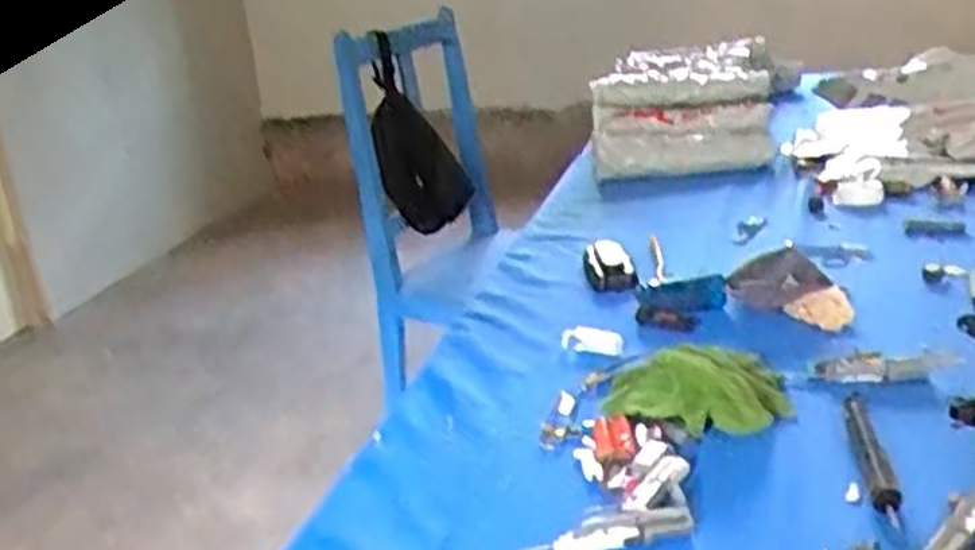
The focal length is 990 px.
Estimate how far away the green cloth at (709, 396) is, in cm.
82.0
